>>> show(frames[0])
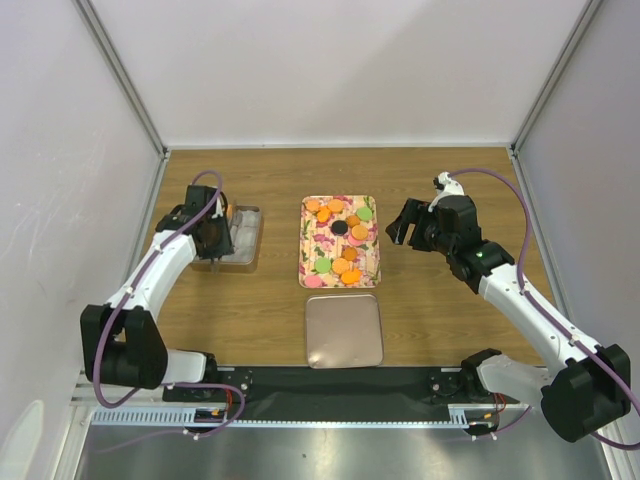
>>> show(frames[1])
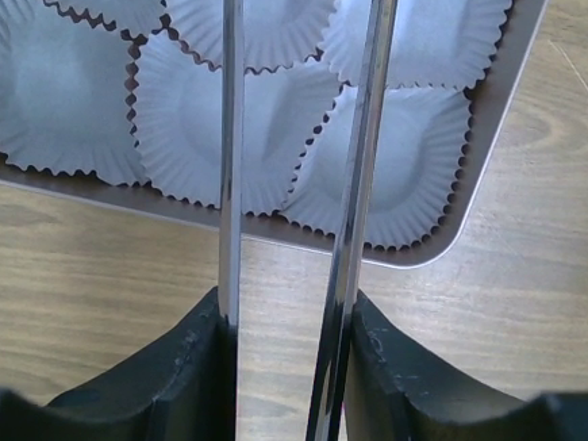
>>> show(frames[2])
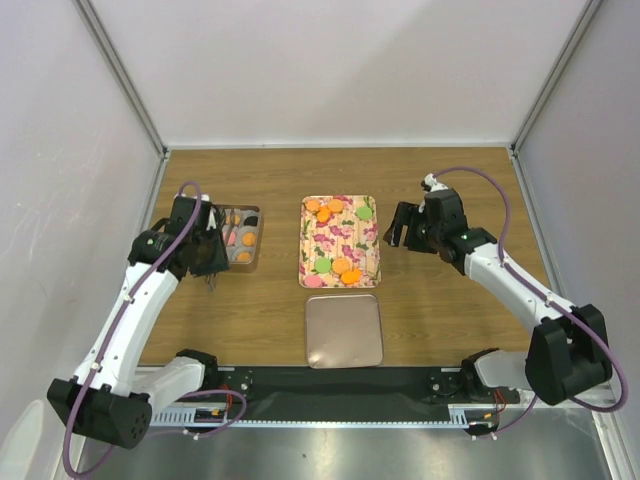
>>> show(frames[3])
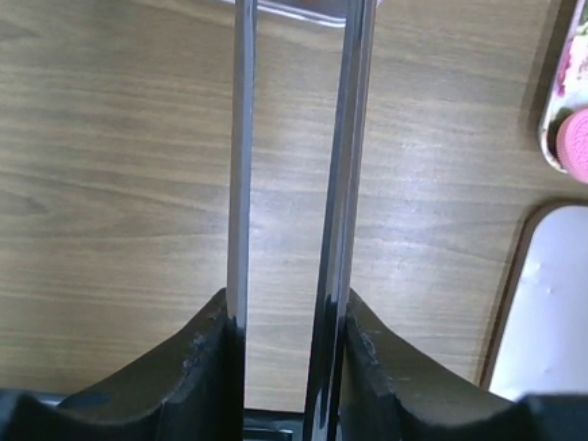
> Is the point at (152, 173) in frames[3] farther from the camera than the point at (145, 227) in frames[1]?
yes
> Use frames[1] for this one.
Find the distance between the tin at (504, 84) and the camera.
0.183 metres
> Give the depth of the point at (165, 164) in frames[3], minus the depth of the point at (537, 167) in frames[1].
0.055 metres
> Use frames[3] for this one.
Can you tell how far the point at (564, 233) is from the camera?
0.339 metres
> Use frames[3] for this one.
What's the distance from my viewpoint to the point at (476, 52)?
0.304 metres
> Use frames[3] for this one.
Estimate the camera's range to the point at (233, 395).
0.110 metres
